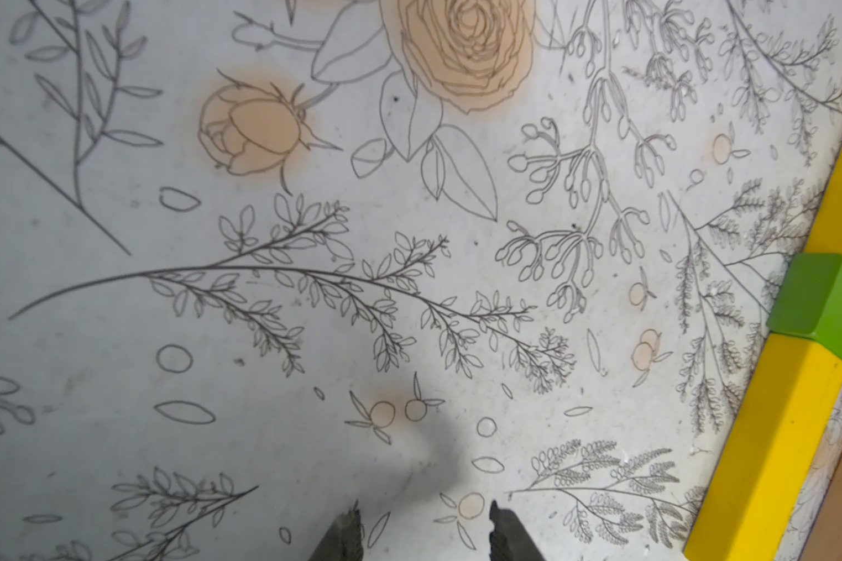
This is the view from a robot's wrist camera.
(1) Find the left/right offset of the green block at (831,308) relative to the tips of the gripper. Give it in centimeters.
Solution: Should be 15.0 centimeters to the right.
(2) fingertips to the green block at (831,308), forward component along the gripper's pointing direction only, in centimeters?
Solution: The green block at (831,308) is 5.8 centimeters ahead.
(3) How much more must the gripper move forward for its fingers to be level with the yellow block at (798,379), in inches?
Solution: Still 1.9 inches.
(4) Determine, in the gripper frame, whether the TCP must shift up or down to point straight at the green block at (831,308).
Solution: Shift up.
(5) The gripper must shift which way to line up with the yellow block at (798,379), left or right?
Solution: Right!
